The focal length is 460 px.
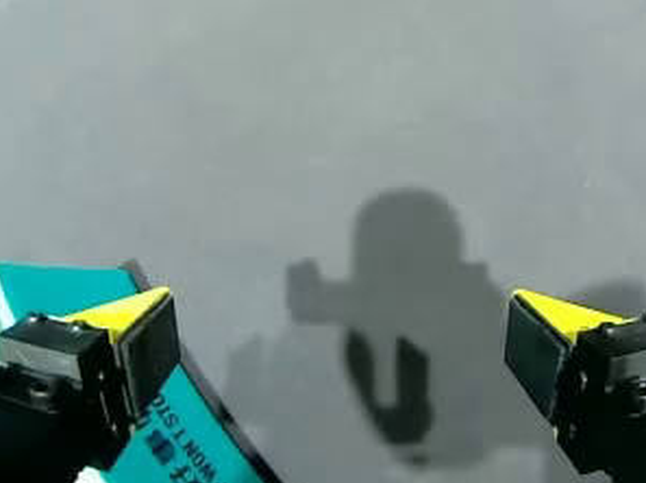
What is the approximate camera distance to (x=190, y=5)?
32.2cm

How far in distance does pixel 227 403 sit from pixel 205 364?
3.1cm

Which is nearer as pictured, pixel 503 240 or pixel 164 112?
pixel 503 240

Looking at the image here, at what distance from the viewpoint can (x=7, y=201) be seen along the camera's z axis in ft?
1.08

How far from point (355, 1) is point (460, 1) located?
0.08m

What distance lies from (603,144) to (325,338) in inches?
9.47

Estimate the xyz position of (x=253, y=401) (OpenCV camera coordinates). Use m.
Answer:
(-0.048, 0.112, 0.304)

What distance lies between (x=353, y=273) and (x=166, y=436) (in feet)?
0.52

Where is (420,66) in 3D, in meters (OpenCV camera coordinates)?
(0.069, -0.122, 0.303)

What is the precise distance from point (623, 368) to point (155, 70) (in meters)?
0.35

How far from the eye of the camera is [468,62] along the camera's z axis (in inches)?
11.79

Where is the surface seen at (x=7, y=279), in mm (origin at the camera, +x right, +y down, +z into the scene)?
(-151, 28, 185)

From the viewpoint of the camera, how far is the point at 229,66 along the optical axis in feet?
1.04

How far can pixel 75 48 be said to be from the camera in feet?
1.08

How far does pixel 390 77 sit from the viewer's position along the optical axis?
30.4 cm

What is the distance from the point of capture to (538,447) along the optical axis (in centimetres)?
28.4

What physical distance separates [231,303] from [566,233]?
0.23 m

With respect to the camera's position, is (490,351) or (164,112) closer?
(490,351)

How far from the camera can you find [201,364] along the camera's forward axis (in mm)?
308

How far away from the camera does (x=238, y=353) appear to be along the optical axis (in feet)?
1.00
